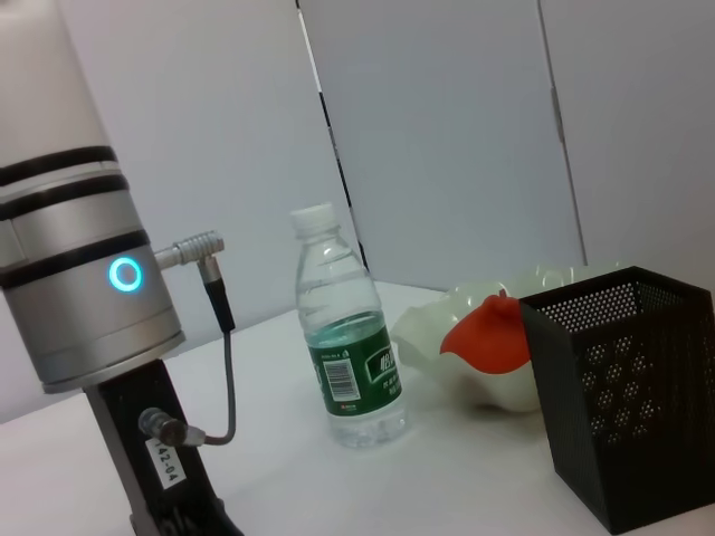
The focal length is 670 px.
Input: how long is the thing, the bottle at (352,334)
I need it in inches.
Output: 7.0 in
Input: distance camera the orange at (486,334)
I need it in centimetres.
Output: 48.8 cm
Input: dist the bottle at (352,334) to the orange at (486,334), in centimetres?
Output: 9.8 cm
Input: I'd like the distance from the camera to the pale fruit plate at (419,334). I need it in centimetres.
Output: 57.5 cm
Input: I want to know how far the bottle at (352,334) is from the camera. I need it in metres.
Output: 0.473 m
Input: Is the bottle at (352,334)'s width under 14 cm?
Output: yep
